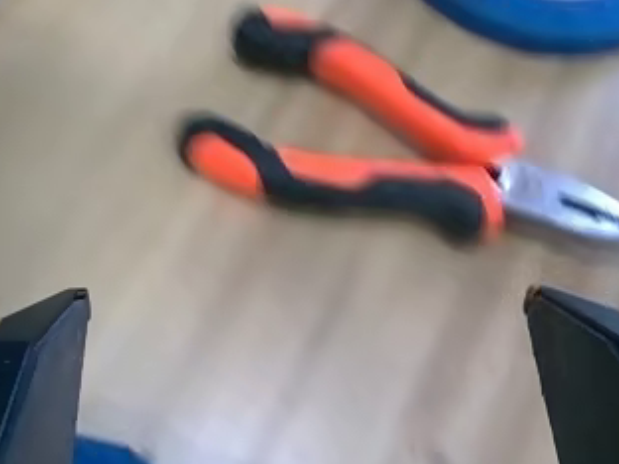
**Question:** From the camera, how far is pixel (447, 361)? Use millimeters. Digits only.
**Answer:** 219

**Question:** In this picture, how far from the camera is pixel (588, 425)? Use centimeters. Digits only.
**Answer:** 10.9

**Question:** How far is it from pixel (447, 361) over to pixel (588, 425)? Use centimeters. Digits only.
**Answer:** 11.0

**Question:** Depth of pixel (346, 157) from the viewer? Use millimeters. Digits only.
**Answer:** 241

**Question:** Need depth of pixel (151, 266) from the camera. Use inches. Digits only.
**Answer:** 9.0

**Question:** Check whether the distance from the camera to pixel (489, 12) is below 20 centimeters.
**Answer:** no

